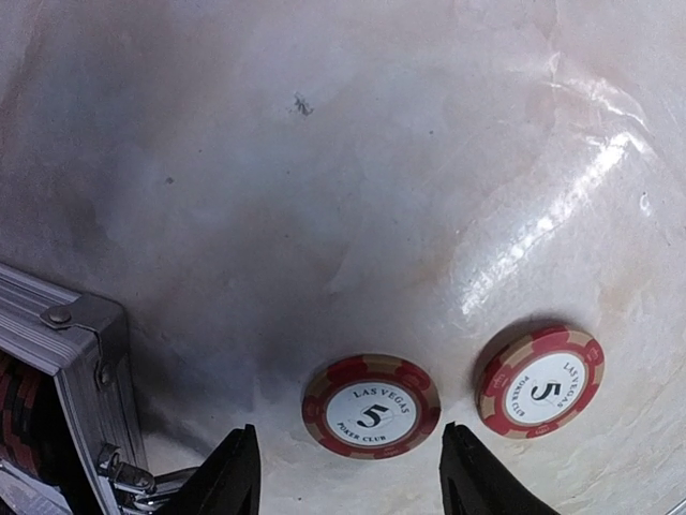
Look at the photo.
Depth to the spot at pixel (x=145, y=363), please. Report lengths in cm. Digits only.
10.3
Checking: how far is the spot at pixel (x=450, y=439) from my camera right now? Report lengths in cm. Digits only.
8.7
Taking 20 cm as the threshold, is the spot at pixel (x=546, y=476) beyond it from the camera? (yes/no)
No
The spot at pixel (x=450, y=439) to the spot at pixel (x=615, y=471), how far? Report lengths in cm. Digits only.
10.7
Judging from the image, how far is the spot at pixel (x=541, y=258) from the spot at pixel (x=478, y=333)? Report lengths in cm. Digits only.
2.6
How far is the spot at pixel (x=564, y=264) from me, looking through this camera? Report lengths in cm. Digits only.
8.7
Q: distance between the spot at pixel (x=145, y=363) and the spot at pixel (x=564, y=264)? Report lengths in cm. Digits only.
12.3
Where along the depth axis is the spot at pixel (x=478, y=333), counting from the camera? Report lengths in cm. Digits only.
9.5
